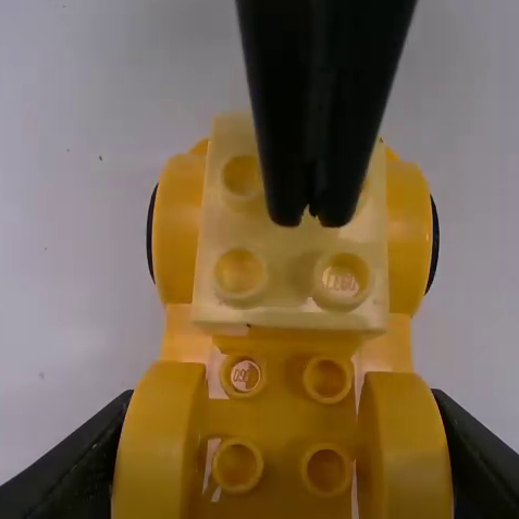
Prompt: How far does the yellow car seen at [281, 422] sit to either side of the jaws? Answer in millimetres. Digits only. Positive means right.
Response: +1

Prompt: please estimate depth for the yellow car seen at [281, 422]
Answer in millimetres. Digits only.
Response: 79

